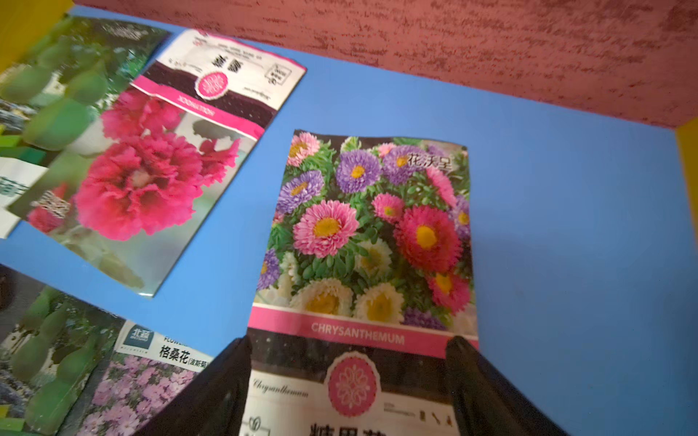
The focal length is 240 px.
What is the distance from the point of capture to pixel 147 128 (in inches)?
6.56

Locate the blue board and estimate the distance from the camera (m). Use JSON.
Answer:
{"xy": [566, 226], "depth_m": 0.135}

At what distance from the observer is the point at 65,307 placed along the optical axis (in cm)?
26.8

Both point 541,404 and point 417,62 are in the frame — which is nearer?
point 541,404

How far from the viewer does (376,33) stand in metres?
0.320

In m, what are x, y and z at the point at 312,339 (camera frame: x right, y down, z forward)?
(-0.015, 0.057, 0.118)

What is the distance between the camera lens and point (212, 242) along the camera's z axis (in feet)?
0.460

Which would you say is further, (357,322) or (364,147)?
(364,147)

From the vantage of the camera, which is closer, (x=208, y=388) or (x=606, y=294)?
(x=208, y=388)

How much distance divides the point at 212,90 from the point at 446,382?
0.221 meters

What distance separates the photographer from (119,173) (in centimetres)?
15.4

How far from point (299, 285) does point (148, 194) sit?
108 mm

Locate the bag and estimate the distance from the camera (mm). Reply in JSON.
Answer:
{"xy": [370, 234], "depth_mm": 135}

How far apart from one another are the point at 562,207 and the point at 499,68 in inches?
10.44

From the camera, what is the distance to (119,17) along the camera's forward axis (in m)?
0.216

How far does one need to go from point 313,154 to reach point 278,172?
0.080ft

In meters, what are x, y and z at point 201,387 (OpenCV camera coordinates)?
(-0.040, 0.046, 0.069)

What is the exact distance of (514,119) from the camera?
0.532 feet

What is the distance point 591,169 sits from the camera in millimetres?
146
